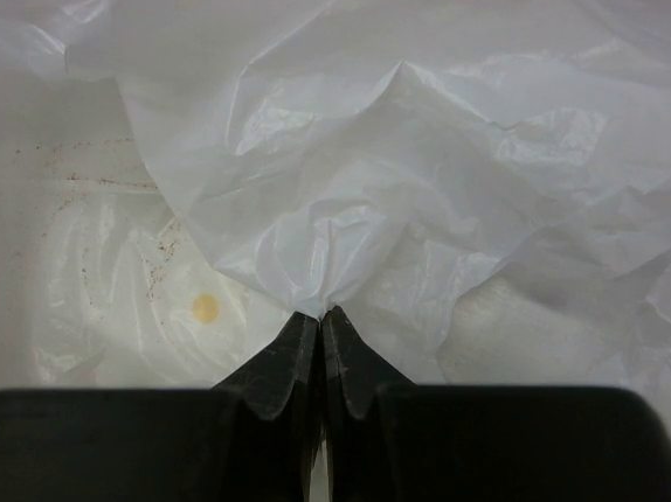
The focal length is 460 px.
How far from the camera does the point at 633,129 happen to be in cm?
16.6

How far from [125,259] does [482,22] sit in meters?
0.18

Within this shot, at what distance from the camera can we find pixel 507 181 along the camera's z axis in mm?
165

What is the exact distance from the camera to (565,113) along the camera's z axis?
6.59 inches

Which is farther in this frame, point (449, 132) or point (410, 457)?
point (449, 132)

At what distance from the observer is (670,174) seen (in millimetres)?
159

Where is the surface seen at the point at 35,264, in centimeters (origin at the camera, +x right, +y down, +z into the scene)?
(-14.3, 0.6, 21.4)

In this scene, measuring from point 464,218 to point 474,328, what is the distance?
3.9 cm

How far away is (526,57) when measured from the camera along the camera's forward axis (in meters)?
0.18

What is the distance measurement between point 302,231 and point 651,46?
5.77 inches

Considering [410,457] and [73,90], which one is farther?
[73,90]

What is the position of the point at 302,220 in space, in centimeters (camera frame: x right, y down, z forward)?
(-1.2, -1.1, 16.3)

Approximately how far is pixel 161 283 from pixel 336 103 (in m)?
0.11

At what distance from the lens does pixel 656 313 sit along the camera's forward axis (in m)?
0.16

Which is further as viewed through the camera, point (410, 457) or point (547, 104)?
point (547, 104)

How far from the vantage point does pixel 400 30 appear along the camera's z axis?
0.594 feet

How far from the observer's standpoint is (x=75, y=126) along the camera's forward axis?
0.718ft

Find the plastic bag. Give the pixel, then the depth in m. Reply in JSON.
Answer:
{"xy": [417, 147], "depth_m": 0.173}
